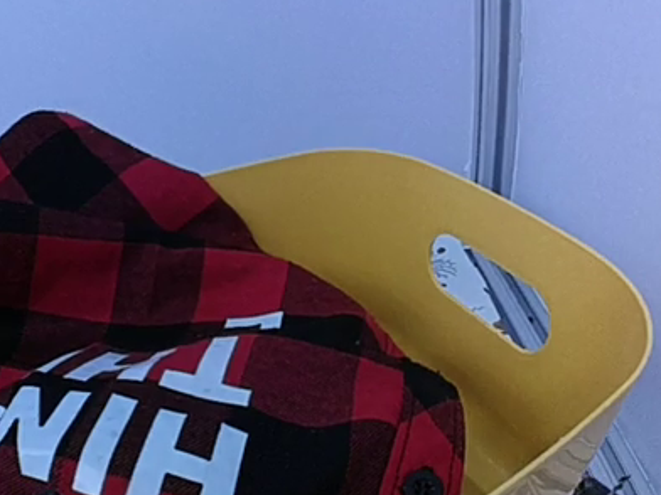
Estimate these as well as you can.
Question: What's the range from the camera to the point at <525, 260>? Measure in mm.
Answer: 235

Question: ok so the black button near <422, 489> and the basket near <528, 319>, which one is further away from the camera in this shot
Answer: basket

Question: Could you estimate how far the point at <424, 22> is from the camera? Measure in mm.
Answer: 436

